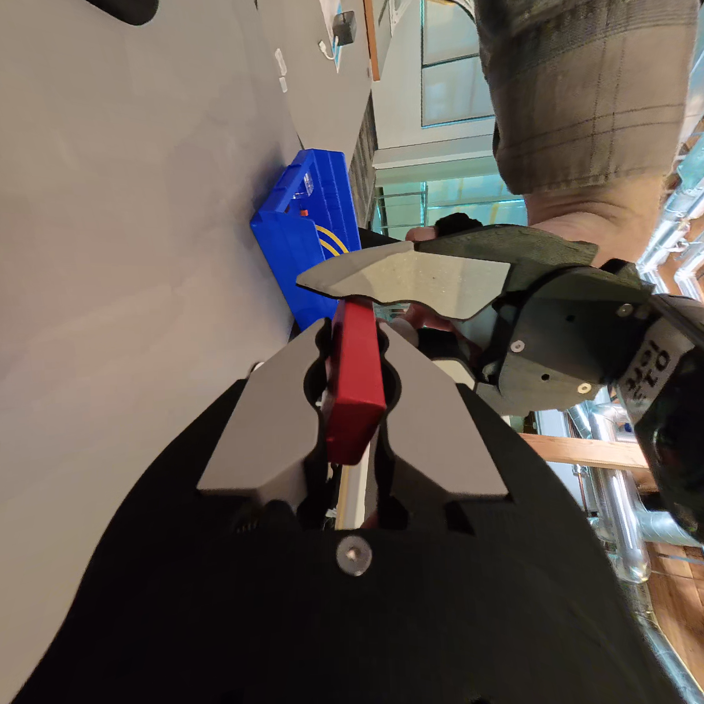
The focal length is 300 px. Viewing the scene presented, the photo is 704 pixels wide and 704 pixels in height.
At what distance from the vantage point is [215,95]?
343 mm

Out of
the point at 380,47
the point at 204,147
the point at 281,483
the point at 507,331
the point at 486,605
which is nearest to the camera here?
the point at 486,605

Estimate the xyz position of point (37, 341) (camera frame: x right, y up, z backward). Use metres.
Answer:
(-0.207, 0.007, -0.195)

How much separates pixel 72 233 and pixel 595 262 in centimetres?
33.5

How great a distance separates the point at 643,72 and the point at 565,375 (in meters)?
0.142

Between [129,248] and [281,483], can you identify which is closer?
[281,483]

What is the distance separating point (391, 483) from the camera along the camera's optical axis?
0.251 feet

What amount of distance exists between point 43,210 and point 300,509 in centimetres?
36.3

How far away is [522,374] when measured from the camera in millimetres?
143

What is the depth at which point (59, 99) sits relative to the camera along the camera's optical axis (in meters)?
0.202

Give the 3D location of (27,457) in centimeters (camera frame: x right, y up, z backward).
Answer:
(-21.1, -6.9, -19.2)

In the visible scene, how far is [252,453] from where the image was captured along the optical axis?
0.071 m

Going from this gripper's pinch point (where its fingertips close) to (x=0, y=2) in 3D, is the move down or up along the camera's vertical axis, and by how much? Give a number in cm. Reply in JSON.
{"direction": "up", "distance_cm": 19.0}

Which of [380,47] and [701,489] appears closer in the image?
[701,489]

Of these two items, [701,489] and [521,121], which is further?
[521,121]

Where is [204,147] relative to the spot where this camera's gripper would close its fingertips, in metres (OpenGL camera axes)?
(-0.165, 0.213, -0.177)

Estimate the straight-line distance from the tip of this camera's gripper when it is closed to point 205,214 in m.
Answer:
0.283

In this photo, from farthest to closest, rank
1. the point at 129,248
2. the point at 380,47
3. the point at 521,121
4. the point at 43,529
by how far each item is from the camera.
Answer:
the point at 380,47
the point at 129,248
the point at 43,529
the point at 521,121

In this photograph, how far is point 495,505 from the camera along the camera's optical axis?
0.202ft

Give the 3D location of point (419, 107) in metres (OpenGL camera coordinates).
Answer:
(0.967, 3.511, -4.243)

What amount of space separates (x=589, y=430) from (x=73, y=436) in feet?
13.051

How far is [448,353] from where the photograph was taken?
148mm

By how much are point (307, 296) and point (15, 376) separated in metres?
0.363

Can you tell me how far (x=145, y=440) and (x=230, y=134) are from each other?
1.214 feet

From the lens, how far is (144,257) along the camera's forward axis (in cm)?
26.6

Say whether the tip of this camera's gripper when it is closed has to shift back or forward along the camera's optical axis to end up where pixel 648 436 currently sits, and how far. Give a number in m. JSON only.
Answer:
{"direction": "back", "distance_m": 0.049}

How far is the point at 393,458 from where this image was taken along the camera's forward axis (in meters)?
0.070
